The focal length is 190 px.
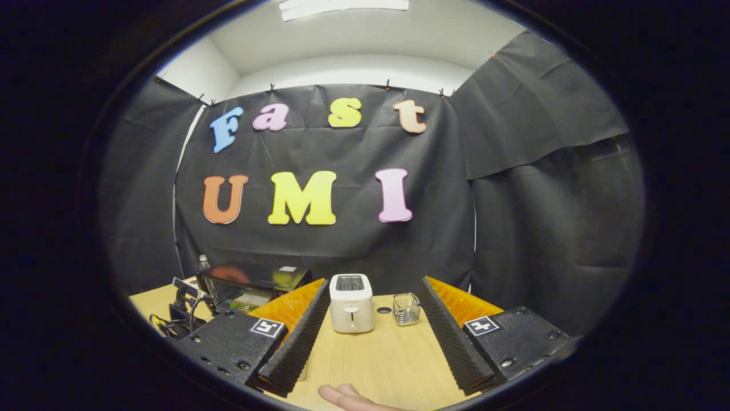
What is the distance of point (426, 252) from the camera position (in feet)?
2.934

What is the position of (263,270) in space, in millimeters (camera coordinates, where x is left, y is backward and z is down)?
(372, -551, 251)

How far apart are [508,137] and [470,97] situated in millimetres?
433

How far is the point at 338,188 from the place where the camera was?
2.953 ft

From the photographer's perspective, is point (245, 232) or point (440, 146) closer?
point (245, 232)

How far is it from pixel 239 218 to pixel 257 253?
0.223 metres

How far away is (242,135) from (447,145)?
1.231 meters

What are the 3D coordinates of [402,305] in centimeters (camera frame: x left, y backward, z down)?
(-12.9, -56.1, 38.5)

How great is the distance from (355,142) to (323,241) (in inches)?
23.94

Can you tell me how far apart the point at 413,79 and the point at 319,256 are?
151.6cm

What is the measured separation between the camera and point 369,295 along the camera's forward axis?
495mm

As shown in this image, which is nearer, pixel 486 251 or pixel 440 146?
pixel 486 251

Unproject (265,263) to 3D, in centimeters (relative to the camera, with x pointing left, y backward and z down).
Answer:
(50.6, -78.2, 30.6)

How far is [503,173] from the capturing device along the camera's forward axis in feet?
2.191

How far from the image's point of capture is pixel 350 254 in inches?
34.01

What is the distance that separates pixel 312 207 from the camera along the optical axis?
0.876 metres

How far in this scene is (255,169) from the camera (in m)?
0.840

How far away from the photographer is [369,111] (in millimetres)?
959

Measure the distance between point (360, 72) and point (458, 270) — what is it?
1.671 m

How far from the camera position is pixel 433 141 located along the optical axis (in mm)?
934
